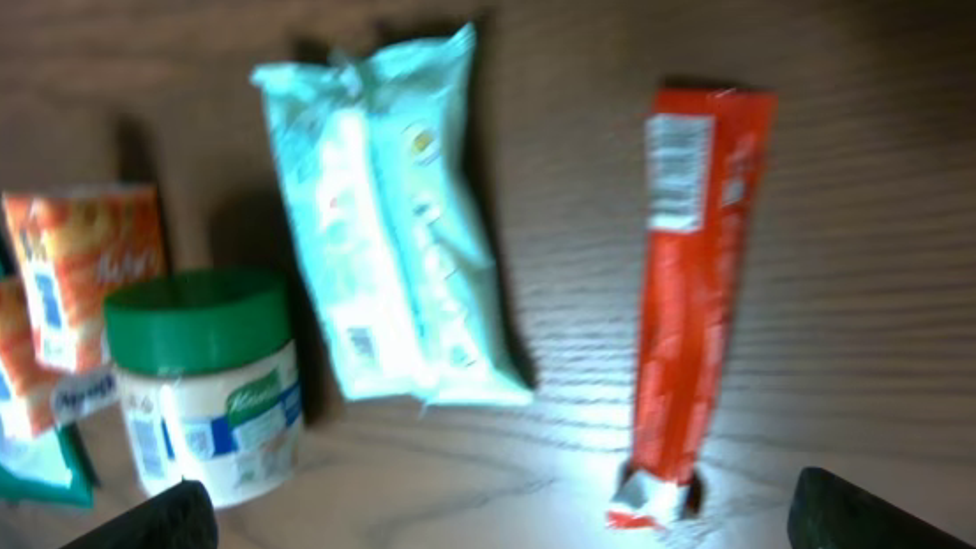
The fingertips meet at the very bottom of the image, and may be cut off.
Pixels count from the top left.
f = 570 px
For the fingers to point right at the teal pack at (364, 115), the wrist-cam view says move up.
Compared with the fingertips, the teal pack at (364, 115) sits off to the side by 4.0 centimeters left.
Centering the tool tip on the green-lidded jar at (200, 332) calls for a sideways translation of 10.2 centimeters left.
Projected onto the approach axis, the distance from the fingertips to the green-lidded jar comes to 10.6 centimeters.
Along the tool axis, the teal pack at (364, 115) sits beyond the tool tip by 11.7 centimeters.
